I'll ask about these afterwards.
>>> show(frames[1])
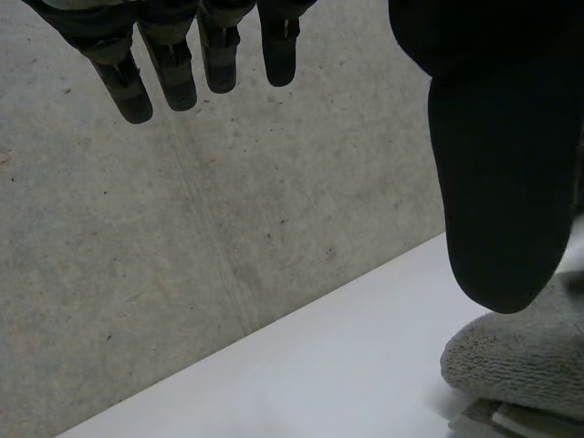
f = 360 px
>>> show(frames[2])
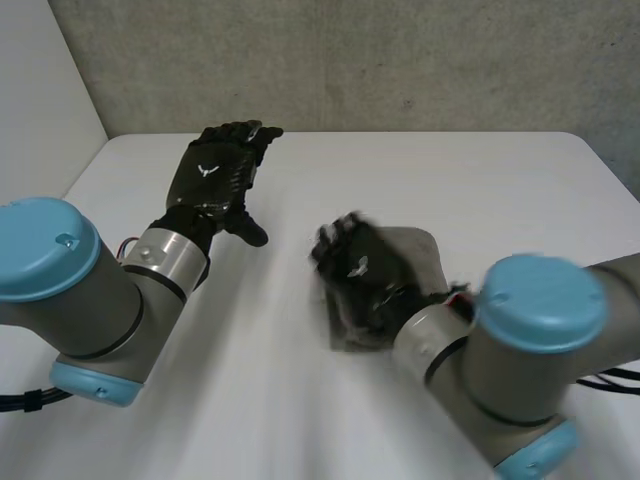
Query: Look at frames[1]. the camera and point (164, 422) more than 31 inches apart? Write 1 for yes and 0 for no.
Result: 0
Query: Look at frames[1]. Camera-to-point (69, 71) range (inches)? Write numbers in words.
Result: Twenty-two inches
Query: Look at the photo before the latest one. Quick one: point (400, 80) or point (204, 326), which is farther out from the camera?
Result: Point (400, 80)
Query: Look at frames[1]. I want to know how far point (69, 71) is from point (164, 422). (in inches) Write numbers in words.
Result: Twenty-two inches
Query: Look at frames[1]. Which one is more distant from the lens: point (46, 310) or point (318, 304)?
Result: Point (318, 304)
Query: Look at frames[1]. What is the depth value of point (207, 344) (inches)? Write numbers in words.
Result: Twenty-four inches
